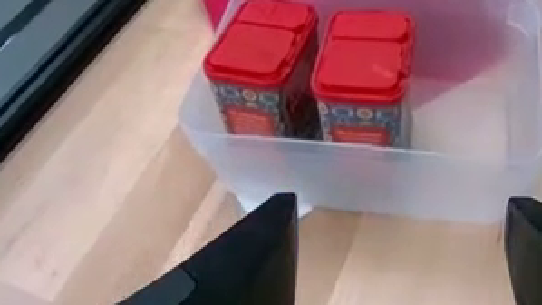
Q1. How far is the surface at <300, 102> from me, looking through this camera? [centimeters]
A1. 33.2 cm.

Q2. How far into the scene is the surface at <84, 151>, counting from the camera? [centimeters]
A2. 40.2 cm.

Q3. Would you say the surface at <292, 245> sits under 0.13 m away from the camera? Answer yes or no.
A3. Yes.

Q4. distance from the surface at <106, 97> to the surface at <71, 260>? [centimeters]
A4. 12.8 cm.

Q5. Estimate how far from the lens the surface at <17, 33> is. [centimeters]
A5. 196.3 cm.

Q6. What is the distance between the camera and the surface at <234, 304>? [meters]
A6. 0.069 m.

